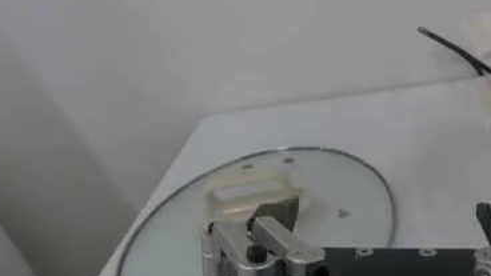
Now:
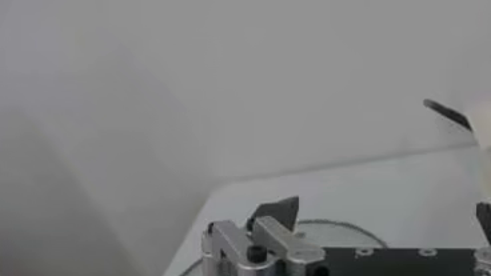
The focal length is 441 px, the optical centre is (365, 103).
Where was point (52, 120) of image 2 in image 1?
[33, 46]
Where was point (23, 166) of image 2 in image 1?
[5, 93]
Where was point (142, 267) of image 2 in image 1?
[132, 198]
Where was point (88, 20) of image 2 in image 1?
out of view
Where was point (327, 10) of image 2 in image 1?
out of view
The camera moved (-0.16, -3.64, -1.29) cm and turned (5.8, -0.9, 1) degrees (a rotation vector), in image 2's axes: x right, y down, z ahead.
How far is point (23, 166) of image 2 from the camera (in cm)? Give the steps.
In image 1: (5, 93)
Lens distortion: too large to triangulate
Estimated depth ≈ 67.8 cm
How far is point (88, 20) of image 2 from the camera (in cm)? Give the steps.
In image 1: out of view, so can't triangulate
Estimated depth ≈ 59.9 cm
